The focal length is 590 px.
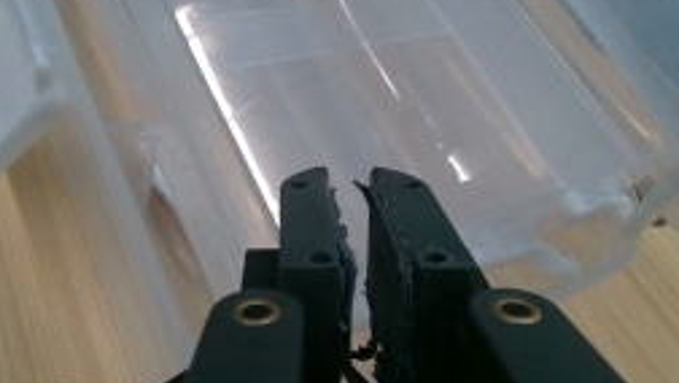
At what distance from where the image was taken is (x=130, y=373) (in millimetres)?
230

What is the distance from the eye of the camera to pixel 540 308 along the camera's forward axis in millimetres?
74

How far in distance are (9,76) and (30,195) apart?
0.075m

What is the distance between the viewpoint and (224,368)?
0.062 meters

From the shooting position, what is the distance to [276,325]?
7.0 centimetres

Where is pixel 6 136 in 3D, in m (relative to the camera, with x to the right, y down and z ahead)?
(-0.111, -0.018, 0.188)

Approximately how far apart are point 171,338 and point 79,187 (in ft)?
0.273

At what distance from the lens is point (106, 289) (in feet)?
0.798

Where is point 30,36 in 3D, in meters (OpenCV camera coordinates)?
(-0.098, -0.049, 0.179)

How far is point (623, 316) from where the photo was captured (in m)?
0.343

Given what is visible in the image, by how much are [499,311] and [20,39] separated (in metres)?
0.177

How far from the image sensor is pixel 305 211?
9.7 cm

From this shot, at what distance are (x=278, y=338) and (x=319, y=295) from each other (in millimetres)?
14

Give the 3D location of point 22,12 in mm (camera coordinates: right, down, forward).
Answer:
(-103, -58, 182)

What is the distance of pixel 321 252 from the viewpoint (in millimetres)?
85

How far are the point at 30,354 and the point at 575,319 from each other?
0.270m

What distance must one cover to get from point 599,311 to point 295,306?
0.309 meters

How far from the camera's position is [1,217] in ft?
0.794
